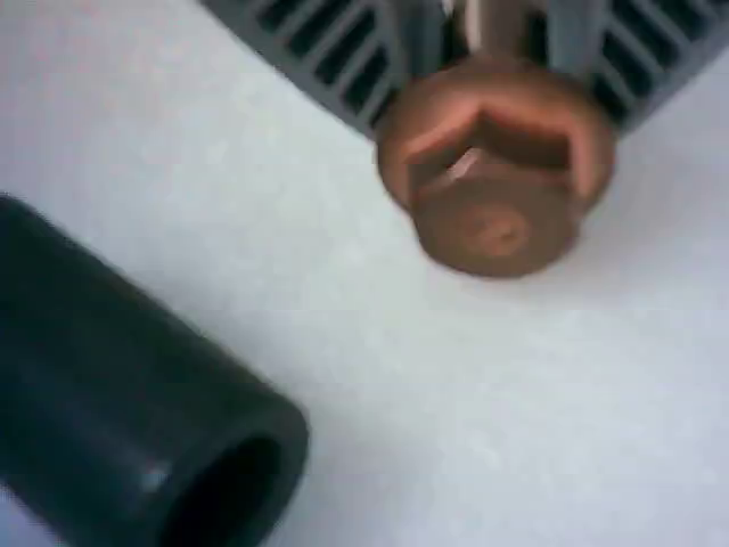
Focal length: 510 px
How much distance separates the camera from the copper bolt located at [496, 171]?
About 5.6 centimetres from the camera.
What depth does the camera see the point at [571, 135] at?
Maybe 5.7 centimetres.
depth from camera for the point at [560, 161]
About 5.8 centimetres.
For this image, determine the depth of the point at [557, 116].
It's roughly 5.7 centimetres from the lens.
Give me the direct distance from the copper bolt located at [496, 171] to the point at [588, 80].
They're about 1.6 centimetres apart.
